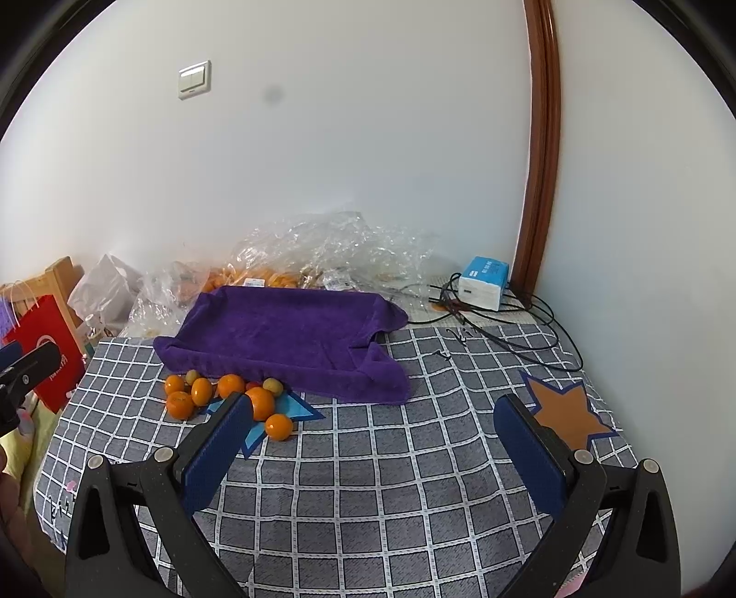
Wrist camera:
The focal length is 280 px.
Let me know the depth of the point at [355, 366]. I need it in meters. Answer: Approximately 0.40 meters
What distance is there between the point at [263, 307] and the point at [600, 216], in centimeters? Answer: Approximately 67 centimeters
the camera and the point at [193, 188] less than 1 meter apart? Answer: Yes
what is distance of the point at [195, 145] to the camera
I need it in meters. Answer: Approximately 0.48 meters
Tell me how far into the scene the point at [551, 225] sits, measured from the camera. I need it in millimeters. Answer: Approximately 548 millimeters
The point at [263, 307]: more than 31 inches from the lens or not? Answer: No
